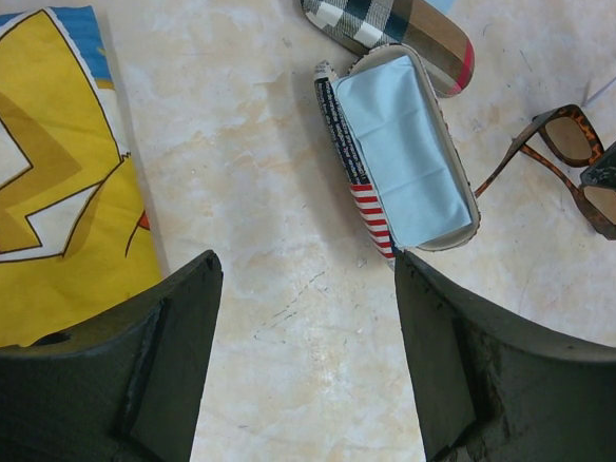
the plaid case at (350, 0) lateral side vs the fingertips:
right
left/right shift for the light-blue cloth at (386, 111) (centimetres; count right as positive):
6
the light-blue cloth at (386, 111) approach depth from the fingertips (centimetres):
18
